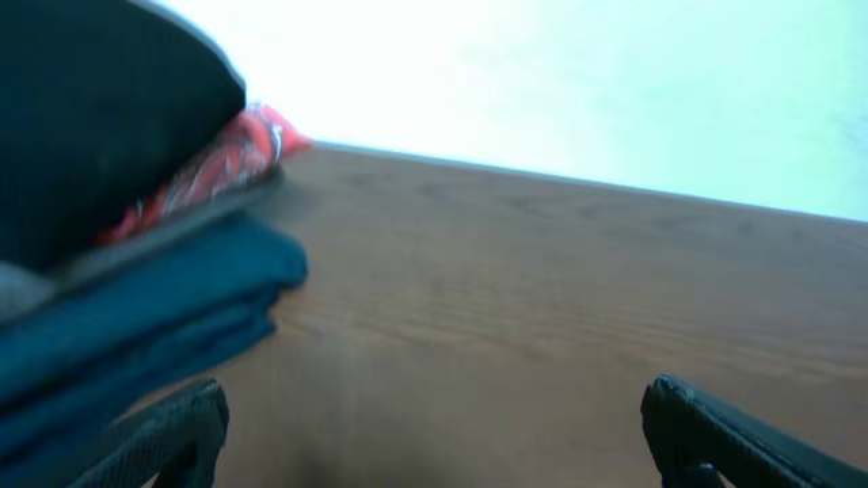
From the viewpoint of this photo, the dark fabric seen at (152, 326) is 0.242 m away.
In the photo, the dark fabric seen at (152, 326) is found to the left of the gripper.
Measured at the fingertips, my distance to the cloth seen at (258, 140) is 0.276 m.
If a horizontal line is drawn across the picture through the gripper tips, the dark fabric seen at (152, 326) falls above it.
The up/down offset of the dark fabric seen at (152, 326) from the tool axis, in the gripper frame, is 0.075 m down.
